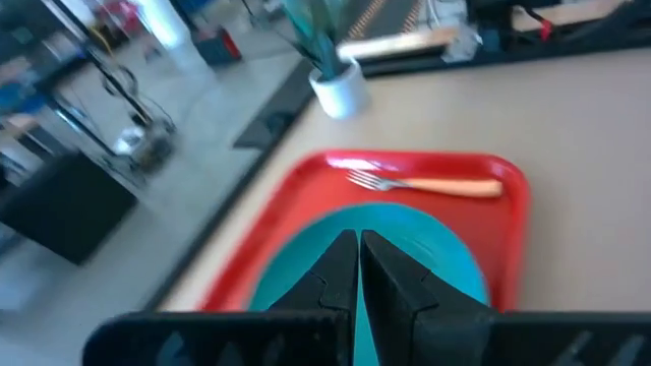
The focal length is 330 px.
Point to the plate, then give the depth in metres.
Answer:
[427,254], 0.354 metres

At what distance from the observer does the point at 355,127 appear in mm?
608

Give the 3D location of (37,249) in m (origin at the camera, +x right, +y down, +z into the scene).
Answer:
(-2.584, 0.560, 2.890)

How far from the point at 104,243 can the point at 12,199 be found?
0.64 m

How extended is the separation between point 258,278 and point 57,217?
2.66 metres

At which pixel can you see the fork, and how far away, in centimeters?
(427,184), 43.0 centimeters

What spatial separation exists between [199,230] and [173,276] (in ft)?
0.27

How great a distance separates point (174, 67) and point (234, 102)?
247.2cm

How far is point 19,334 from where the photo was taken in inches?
83.14

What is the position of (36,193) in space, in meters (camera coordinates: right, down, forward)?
(-1.987, 0.049, 2.214)

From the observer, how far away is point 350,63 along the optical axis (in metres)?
0.62

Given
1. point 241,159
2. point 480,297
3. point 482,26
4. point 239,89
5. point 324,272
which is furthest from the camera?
point 239,89

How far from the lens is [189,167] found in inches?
113.62

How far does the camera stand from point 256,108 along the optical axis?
3121mm

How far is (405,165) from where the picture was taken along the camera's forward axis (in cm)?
47.2

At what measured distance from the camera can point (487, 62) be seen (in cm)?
57.6

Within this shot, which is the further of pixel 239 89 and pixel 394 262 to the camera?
pixel 239 89

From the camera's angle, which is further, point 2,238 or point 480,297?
point 2,238

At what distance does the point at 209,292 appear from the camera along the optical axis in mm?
445
